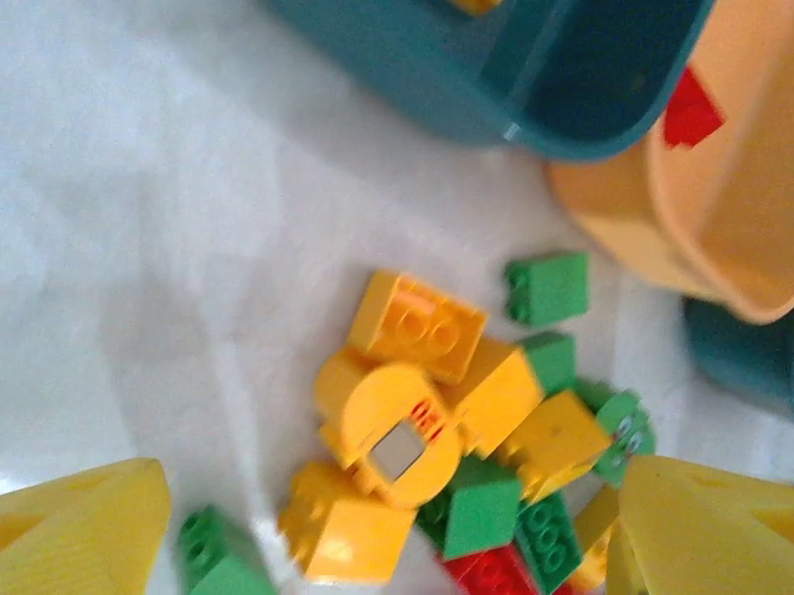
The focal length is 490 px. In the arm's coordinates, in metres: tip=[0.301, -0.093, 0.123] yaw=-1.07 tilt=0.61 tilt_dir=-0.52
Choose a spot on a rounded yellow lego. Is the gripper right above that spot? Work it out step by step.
Rounded yellow lego: at (390, 433)
Spot straight below the gripper: (248, 358)
Offset right in the image ≈ 0.042 m
Offset up in the image ≈ -0.028 m
Image right, in the arm's axes = (cos(yaw), sin(yaw)) = (cos(-1.07), sin(-1.07)) = (0.480, -0.877)
Image up, in the arm's axes = (-sin(yaw), cos(yaw)) = (0.877, 0.480)
Move = offset right × image right + offset up × image up = 0.042 × (0.480, -0.877) + (-0.028) × (0.877, 0.480) = (-0.004, -0.050) m
New position = tip + move = (0.301, -0.093) + (-0.004, -0.050) = (0.297, -0.143) m
Length of the move = √((-0.004)² + (-0.050)²) = 0.050 m
Lined up (within 0.02 m)? 0.050 ≥ 0.02, so no
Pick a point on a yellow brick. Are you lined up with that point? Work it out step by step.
Yellow brick: at (345, 538)
Spot straight below the gripper: (248, 358)
Offset right in the image ≈ 0.024 m
Offset up in the image ≈ -0.065 m
Image right, in the arm's axes = (cos(yaw), sin(yaw)) = (cos(-1.07), sin(-1.07)) = (0.480, -0.877)
Image up, in the arm's axes = (-sin(yaw), cos(yaw)) = (0.877, 0.480)
Move = offset right × image right + offset up × image up = 0.024 × (0.480, -0.877) + (-0.065) × (0.877, 0.480) = (-0.045, -0.052) m
New position = tip + move = (0.301, -0.093) + (-0.045, -0.052) = (0.256, -0.145) m
Length of the move = √((-0.045)² + (-0.052)²) = 0.069 m
Lined up (within 0.02 m)? 0.069 ≥ 0.02, so no
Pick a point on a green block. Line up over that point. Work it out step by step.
Green block: at (469, 520)
Spot straight below the gripper: (248, 358)
Offset right in the image ≈ 0.081 m
Offset up in the image ≈ -0.076 m
Image right, in the arm's axes = (cos(yaw), sin(yaw)) = (cos(-1.07), sin(-1.07)) = (0.480, -0.877)
Image up, in the arm's axes = (-sin(yaw), cos(yaw)) = (0.877, 0.480)
Move = offset right × image right + offset up × image up = 0.081 × (0.480, -0.877) + (-0.076) × (0.877, 0.480) = (-0.028, -0.108) m
New position = tip + move = (0.301, -0.093) + (-0.028, -0.108) = (0.273, -0.201) m
Length of the move = √((-0.028)² + (-0.108)²) = 0.112 m
Lined up to begin with (within 0.02 m)? 0.112 ≥ 0.02, so no
